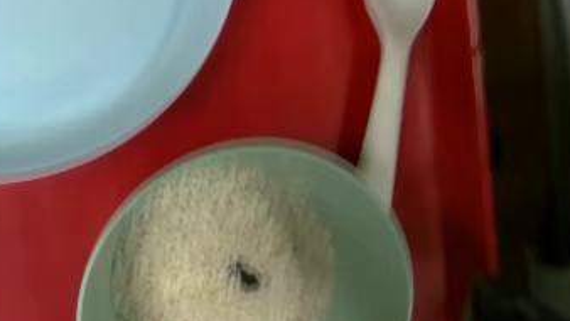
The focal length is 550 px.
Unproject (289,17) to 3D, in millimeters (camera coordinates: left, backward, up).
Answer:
(-1, -226, 60)

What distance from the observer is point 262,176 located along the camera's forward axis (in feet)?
0.72

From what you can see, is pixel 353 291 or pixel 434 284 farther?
pixel 434 284

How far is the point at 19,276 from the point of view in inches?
8.31

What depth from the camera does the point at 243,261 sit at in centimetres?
22.2

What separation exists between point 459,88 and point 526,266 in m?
0.10

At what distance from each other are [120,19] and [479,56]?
15.2 cm

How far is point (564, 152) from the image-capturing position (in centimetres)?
26.4

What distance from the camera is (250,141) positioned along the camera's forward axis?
230 millimetres

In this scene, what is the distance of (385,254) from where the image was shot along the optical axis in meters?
0.22

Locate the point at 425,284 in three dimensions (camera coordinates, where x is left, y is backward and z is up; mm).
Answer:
(-64, -268, -56)

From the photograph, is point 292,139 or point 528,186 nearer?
point 292,139

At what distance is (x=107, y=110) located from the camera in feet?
0.68

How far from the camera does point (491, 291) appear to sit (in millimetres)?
92

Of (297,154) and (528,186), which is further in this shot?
(528,186)

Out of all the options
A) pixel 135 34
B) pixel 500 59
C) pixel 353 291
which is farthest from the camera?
pixel 500 59

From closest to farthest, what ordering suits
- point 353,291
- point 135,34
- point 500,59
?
1. point 135,34
2. point 353,291
3. point 500,59

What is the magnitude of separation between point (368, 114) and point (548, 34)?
91mm

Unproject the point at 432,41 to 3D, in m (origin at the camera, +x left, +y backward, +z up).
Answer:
(-0.064, -0.246, 0.053)

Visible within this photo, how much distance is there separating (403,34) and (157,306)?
14.9cm

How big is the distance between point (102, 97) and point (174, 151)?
0.04m

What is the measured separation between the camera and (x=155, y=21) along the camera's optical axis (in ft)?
0.68

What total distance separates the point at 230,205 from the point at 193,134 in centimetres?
3.3
